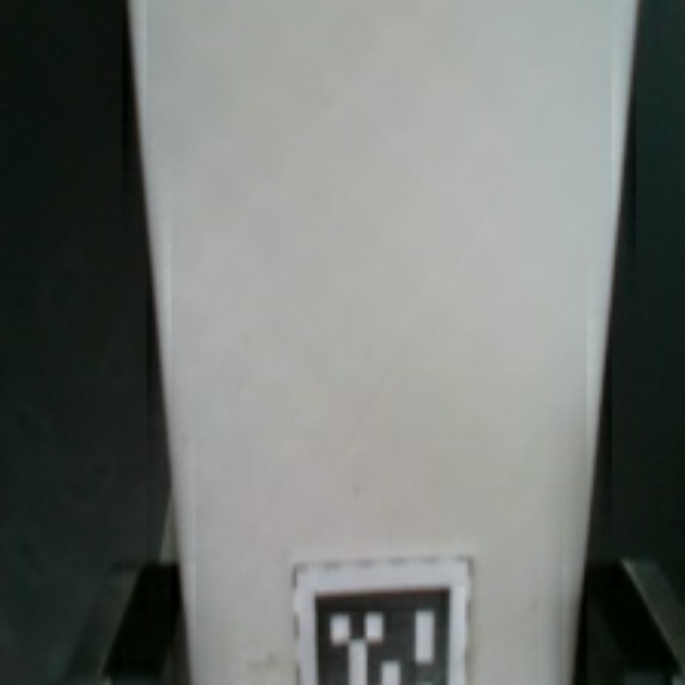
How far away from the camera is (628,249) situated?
266 millimetres

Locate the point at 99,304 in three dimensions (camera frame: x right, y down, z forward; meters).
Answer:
(-0.114, -0.008, 0.223)

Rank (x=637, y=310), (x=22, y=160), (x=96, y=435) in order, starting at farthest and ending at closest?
(x=637, y=310)
(x=96, y=435)
(x=22, y=160)

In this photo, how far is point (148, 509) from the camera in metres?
0.25

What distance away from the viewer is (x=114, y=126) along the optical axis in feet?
0.69

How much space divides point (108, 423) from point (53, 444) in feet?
0.08

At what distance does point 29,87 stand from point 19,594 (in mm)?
143

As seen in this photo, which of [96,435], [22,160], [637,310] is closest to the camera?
[22,160]

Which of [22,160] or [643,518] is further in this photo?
[643,518]

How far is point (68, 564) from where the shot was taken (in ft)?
0.81

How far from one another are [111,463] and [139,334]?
41mm

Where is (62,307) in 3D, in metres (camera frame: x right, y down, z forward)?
(-0.129, -0.008, 0.220)

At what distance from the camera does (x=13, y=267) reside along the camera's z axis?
21.3cm

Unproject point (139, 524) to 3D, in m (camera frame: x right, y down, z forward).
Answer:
(-0.106, 0.054, 0.247)

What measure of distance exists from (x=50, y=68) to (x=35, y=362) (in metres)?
0.07

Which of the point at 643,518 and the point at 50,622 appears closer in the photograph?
the point at 50,622

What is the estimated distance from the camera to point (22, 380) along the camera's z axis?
0.731 feet

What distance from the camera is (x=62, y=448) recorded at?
0.23 meters

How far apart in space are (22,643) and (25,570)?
0.085ft

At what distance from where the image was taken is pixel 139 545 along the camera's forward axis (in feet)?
0.82

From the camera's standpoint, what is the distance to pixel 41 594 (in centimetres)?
24.6

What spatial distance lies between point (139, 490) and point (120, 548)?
0.070ft

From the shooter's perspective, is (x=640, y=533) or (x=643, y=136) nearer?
(x=643, y=136)
